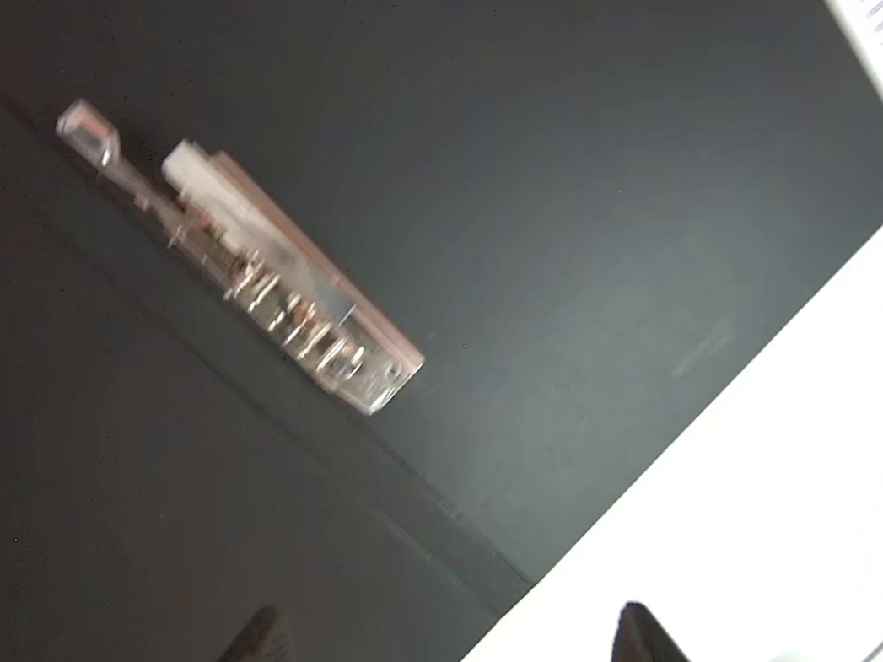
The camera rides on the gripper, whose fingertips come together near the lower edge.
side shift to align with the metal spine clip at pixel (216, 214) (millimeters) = left: 75
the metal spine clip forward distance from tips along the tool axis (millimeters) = 129
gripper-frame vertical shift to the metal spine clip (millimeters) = up: 32
